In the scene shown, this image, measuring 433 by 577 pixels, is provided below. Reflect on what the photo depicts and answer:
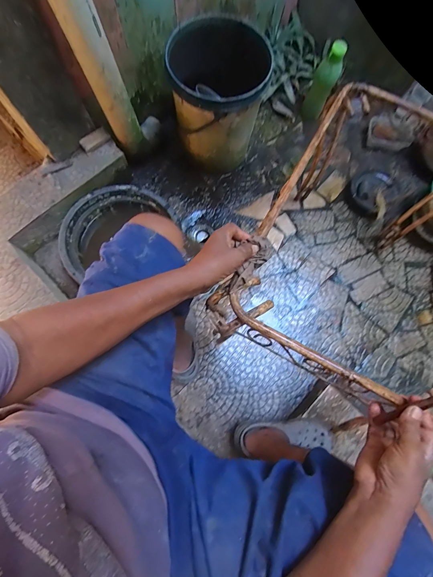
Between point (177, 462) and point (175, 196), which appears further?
point (175, 196)

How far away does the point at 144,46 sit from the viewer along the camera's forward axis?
83.5 cm

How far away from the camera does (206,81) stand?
0.897m

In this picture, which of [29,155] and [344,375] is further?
[29,155]

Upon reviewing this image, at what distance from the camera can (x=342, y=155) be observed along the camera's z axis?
111.0 centimetres

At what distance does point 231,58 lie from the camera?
85.3cm

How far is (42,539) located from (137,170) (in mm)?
1067

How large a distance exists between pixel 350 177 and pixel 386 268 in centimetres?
39.3

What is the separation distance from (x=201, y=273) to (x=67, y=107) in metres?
0.775

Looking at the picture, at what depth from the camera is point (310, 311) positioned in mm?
969

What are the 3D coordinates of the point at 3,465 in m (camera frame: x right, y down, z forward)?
(-0.163, 0.135, 0.210)

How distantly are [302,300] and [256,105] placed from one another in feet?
2.084

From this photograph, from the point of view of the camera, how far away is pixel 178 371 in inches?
31.02

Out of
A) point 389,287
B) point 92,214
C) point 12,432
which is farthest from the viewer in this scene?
point 389,287

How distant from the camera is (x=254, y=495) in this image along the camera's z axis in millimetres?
383

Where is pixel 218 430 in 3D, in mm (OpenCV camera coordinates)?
(7, 439, 848)

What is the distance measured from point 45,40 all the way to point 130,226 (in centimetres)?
56.3

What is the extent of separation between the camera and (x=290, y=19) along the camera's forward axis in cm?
114.8

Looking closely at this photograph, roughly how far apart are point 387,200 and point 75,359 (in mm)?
1145

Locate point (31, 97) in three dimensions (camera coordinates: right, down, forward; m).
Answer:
(-0.492, -0.508, 0.728)

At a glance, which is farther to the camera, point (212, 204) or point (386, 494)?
point (212, 204)

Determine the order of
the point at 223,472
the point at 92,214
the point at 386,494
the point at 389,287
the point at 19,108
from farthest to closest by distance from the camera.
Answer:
1. the point at 389,287
2. the point at 92,214
3. the point at 19,108
4. the point at 223,472
5. the point at 386,494

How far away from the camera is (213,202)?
1064mm
